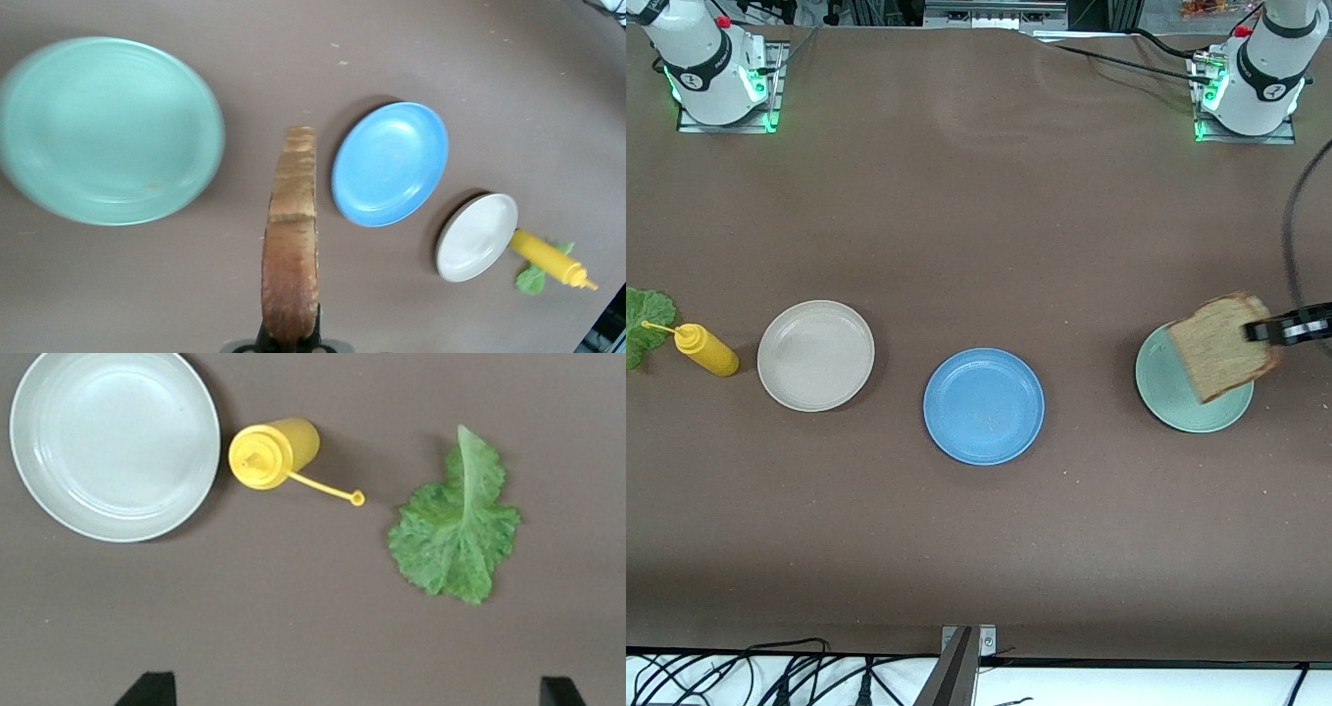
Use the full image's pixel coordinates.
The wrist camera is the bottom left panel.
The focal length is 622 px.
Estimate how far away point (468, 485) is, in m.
0.561
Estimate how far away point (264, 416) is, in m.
0.589
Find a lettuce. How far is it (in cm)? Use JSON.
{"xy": [457, 528], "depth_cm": 57.7}
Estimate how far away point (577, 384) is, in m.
0.579
